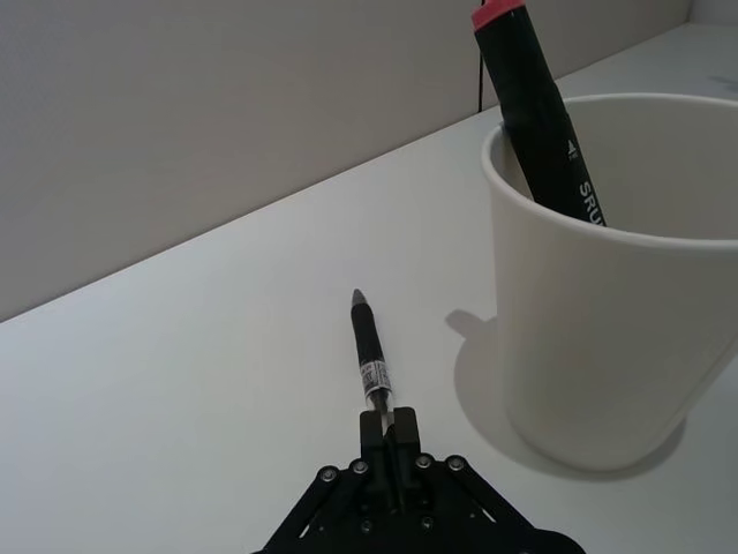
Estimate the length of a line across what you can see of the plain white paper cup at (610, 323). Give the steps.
Real size ~ 13.9 cm
Edge pixels: (610, 94), (610, 471)
Apparent size = 471 - 94 = 377 px
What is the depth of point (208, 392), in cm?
23.1
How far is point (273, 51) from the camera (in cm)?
31.4
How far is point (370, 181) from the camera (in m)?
0.374
